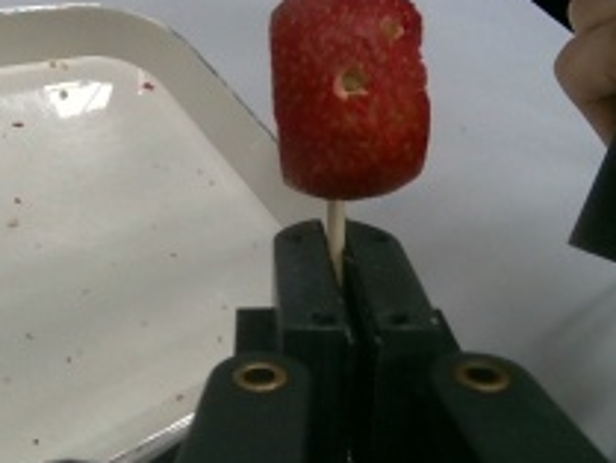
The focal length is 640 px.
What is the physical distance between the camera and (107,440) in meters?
0.14

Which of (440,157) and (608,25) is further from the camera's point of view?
(440,157)

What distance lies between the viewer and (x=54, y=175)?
7.36 inches

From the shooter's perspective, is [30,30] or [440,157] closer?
[30,30]

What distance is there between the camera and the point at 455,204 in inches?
10.45

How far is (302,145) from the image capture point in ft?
0.28

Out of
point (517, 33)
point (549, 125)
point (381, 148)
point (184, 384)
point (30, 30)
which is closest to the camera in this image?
point (381, 148)

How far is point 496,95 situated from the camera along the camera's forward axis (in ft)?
1.15

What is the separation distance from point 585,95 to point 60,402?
0.448 ft

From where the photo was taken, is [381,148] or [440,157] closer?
[381,148]

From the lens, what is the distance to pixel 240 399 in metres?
0.07

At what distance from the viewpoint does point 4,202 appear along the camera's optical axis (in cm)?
17.4

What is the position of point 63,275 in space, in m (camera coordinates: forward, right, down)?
(0.166, -0.065, 0.012)

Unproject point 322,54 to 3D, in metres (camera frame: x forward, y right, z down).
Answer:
(0.081, 0.002, -0.022)

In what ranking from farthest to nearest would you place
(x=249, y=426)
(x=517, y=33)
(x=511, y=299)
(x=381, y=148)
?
(x=517, y=33), (x=511, y=299), (x=381, y=148), (x=249, y=426)

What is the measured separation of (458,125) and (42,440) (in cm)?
23.7

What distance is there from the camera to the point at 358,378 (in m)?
0.08

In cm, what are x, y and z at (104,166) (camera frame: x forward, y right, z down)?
(19.8, -6.4, -2.0)

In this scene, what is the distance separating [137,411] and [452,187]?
0.560 feet

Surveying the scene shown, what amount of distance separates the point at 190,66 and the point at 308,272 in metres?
0.16

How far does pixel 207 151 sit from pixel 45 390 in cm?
10.4

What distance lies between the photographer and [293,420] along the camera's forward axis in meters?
0.06

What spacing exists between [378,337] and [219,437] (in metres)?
0.02
